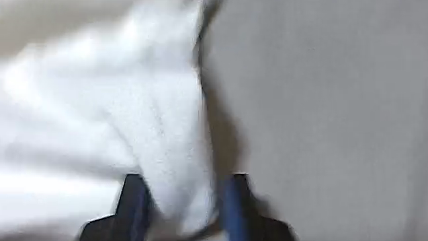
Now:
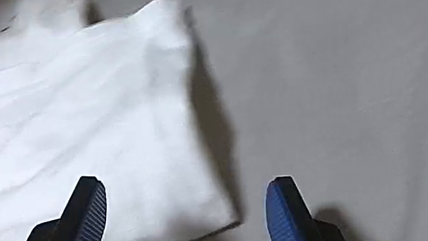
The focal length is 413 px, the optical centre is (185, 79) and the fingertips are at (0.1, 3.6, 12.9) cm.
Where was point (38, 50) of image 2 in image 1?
out of view
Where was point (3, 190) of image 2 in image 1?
out of view
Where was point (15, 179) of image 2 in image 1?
out of view
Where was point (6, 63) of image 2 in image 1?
out of view
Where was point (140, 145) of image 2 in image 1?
[127, 104]
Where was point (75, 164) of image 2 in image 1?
[43, 110]
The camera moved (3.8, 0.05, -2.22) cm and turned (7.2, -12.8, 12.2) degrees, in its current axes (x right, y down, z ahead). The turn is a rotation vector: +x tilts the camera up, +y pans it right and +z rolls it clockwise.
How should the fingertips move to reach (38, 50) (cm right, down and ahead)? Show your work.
Match in image 1: out of view, so can't triangulate
Estimated depth: about 29.7 cm
Right of the camera: about -11.1 cm
Down from the camera: about -2.1 cm
From the fingertips = (right, down, depth) - fingertips = (-11.1, -2.1, 29.7) - (0.1, 3.6, 12.9) = (-11.2, -5.7, 16.8) cm
Is that point where the fingertips would close? no
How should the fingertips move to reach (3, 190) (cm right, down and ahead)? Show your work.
Match in image 1: out of view, so can't triangulate
Estimated depth: about 21.1 cm
Right of the camera: about -10.3 cm
Down from the camera: about 6.3 cm
From the fingertips = (right, down, depth) - fingertips = (-10.3, 6.3, 21.1) - (0.1, 3.6, 12.9) = (-10.4, 2.7, 8.2) cm
Is that point where the fingertips would close? no
